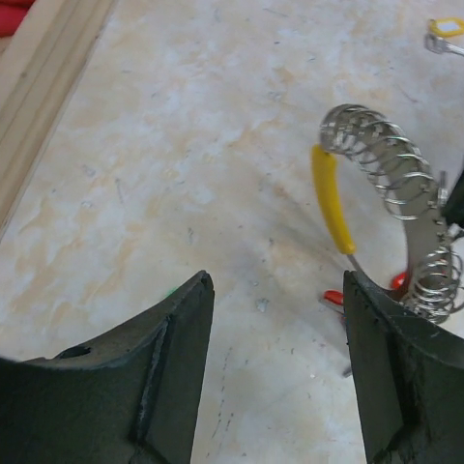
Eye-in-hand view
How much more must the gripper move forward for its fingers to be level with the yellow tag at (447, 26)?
33.2 centimetres
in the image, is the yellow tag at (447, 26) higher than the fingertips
yes
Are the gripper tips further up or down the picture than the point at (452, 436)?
up
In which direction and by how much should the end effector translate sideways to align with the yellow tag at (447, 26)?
right by 17.2 centimetres
